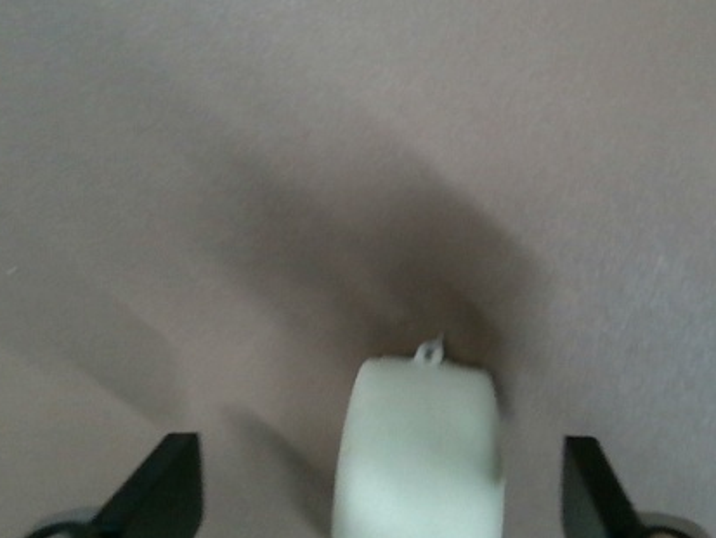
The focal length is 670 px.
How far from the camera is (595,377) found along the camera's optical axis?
168 mm

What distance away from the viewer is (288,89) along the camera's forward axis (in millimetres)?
153

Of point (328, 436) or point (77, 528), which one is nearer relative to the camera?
point (77, 528)

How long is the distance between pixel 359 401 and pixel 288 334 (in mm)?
30

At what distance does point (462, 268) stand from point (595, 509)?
0.207ft

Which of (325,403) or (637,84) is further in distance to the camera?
(325,403)

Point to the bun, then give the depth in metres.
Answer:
(418,488), 0.135 metres

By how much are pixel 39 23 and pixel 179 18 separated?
31 millimetres

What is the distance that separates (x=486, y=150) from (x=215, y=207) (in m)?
0.065

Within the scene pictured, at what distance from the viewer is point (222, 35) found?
0.151 m

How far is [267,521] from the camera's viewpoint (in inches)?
7.22

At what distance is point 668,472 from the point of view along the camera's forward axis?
0.174m

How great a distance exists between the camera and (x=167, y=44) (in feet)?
0.500

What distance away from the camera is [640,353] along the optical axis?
0.165 m

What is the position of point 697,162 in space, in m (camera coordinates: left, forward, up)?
(-0.081, 0.152, 0.025)

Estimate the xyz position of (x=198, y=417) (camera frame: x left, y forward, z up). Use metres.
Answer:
(0.040, 0.177, -0.037)

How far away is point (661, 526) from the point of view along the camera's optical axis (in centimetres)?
10.9
